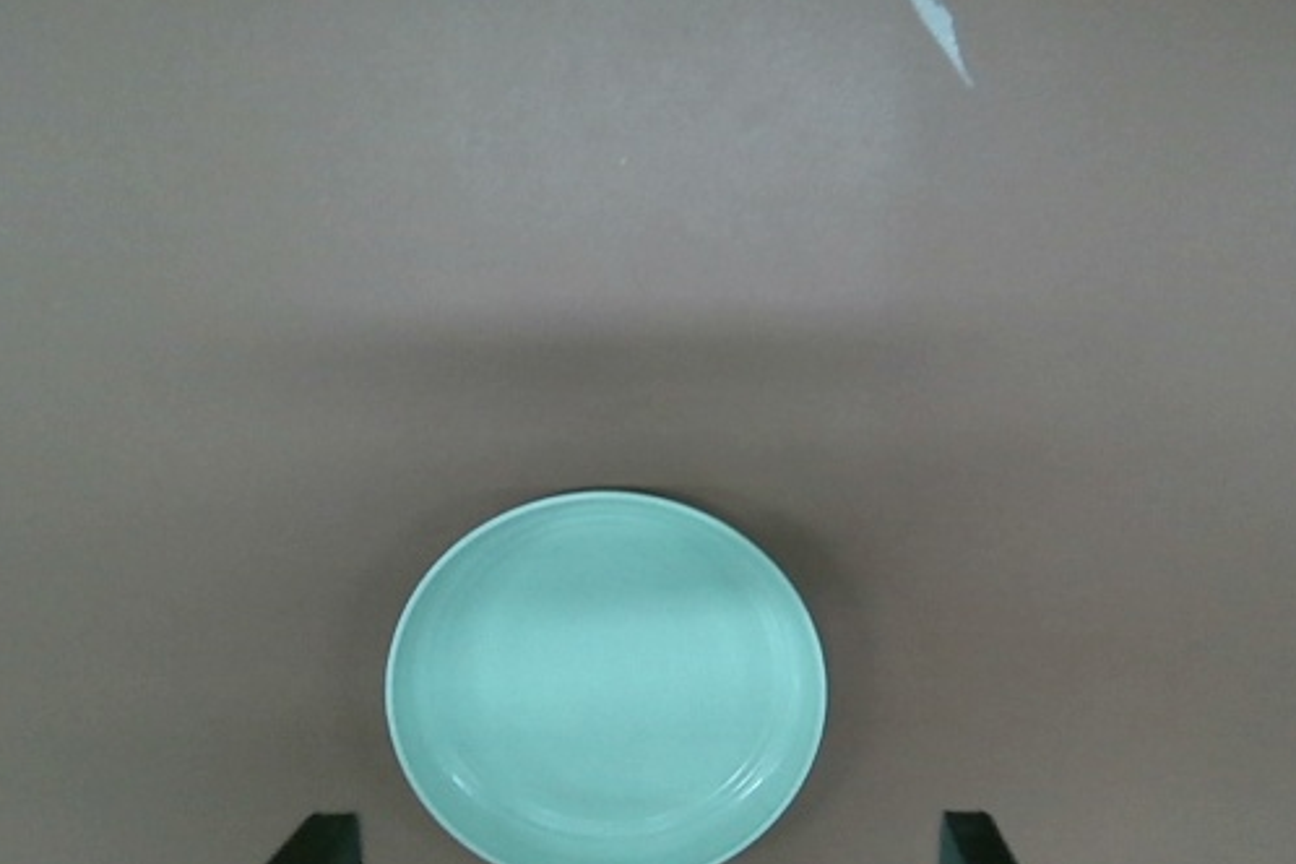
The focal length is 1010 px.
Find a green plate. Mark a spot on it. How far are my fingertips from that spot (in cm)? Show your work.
Where the fingertips would meet: at (652, 837), depth ≈ 16.4 cm
Green plate: at (607, 690), depth ≈ 47.5 cm
Ahead = object depth − fingertip depth = 47.5 − 16.4 = 31.1 cm
Right of the fingertips ≈ -4.1 cm
Down from the fingertips ≈ 4.8 cm
Straight-line distance = √(ahead² + right² + down²) = √(31.1² + (-4.1)² + 4.8²) = 31.7 cm
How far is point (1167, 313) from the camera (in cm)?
45.1
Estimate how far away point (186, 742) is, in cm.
47.7
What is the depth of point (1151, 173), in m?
0.436
